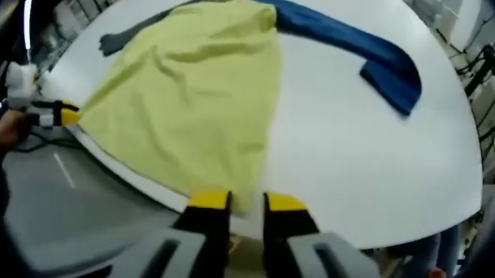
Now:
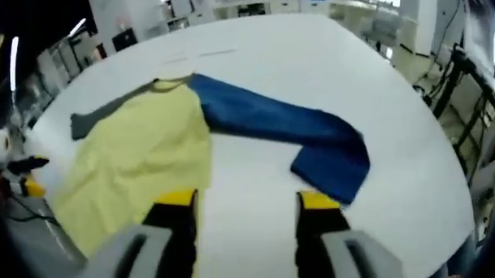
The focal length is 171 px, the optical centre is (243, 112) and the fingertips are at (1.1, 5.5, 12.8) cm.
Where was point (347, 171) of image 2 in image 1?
[404, 90]
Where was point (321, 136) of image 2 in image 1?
[384, 57]
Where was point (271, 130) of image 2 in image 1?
[341, 40]
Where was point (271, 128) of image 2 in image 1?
[340, 39]
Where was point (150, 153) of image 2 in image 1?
[213, 39]
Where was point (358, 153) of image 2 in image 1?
[412, 80]
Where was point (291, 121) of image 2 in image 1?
[358, 39]
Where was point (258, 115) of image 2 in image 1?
[326, 27]
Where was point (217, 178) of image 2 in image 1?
[288, 67]
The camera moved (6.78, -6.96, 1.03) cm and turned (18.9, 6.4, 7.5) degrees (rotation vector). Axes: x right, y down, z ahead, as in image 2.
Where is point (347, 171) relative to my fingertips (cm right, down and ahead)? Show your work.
In image 1: (404, 90)
Lens distortion: too large to triangulate
Estimated depth ~ 16.3 cm
Right of the camera ~ 11.9 cm
Down from the camera ~ 6.7 cm
Offset = (right, down, depth) - fingertips = (11.9, 6.7, 16.3) - (1.1, 5.5, 12.8) = (10.8, 1.2, 3.5) cm
Between the fingers? no
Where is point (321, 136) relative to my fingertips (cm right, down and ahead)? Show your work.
In image 1: (384, 57)
Lens distortion: too large to triangulate
Estimated depth ~ 20.0 cm
Right of the camera ~ 9.8 cm
Down from the camera ~ 3.0 cm
Offset = (right, down, depth) - fingertips = (9.8, 3.0, 20.0) - (1.1, 5.5, 12.8) = (8.7, -2.5, 7.2) cm
Between the fingers? no
